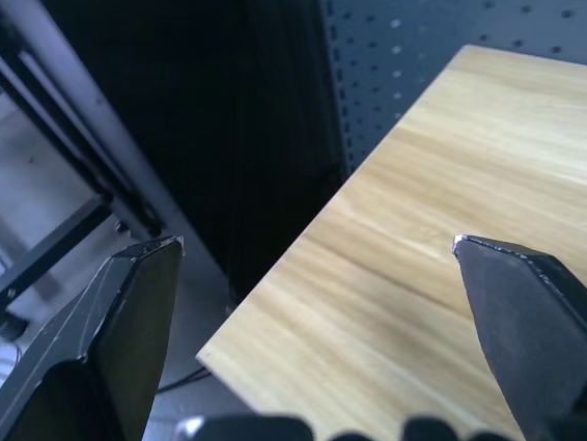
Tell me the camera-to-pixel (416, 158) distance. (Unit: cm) 26.1 cm
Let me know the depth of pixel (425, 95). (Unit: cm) 29.9 cm
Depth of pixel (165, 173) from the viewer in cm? 49.1 cm
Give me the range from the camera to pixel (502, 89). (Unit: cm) 27.9 cm
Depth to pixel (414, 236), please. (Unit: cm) 22.5 cm
